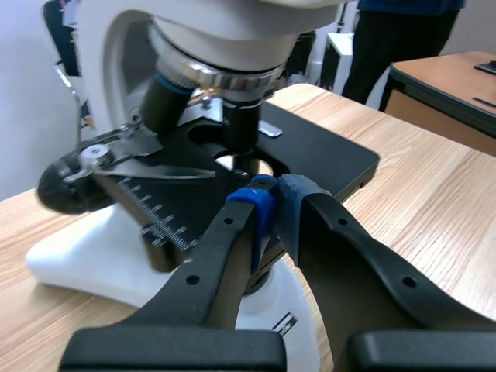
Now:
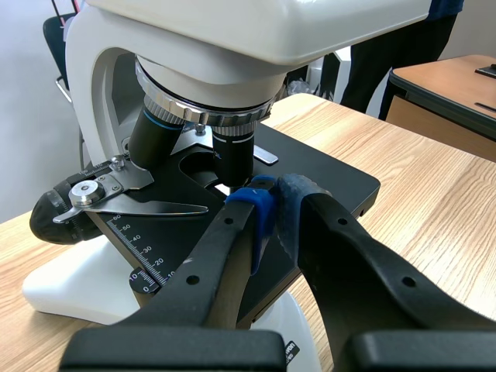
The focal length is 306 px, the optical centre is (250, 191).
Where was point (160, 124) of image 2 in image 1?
[172, 88]
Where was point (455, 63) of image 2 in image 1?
[454, 59]
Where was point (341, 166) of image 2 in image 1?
[341, 141]
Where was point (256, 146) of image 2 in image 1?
[261, 119]
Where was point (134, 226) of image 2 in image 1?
[144, 187]
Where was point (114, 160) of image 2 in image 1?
[123, 127]
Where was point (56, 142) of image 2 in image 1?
[54, 128]
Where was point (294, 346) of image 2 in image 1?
[292, 317]
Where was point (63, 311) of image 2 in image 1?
[66, 282]
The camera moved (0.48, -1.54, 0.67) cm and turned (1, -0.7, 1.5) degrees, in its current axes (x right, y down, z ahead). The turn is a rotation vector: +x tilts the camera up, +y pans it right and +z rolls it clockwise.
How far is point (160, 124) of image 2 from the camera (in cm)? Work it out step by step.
In image 1: (172, 88)
Lens distortion: small
With the camera's turn undone = (172, 88) rotated by (-1, 0.7, -1.5) degrees = (174, 96)
Parallax in y = 96 - 124 = -28 px
Pixels from centre = 96 - 191 = -95 px
Depth = (focal length * move down - pixels from centre * move ahead) / parallax = (306 * (-1.54) - (-95) * 0.67) / (-28) = (-471.24 - (-63.65)) / (-28) = -407.59 / (-28) = 14.6 cm
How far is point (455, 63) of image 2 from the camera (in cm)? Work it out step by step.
In image 1: (454, 59)
Lens distortion: small
With the camera's turn undone = (454, 59) rotated by (-1, 0.7, -1.5) degrees = (454, 59)
Parallax in y = 59 - 63 = -4 px, too small to triangulate
Depth ≈ 95.9 cm
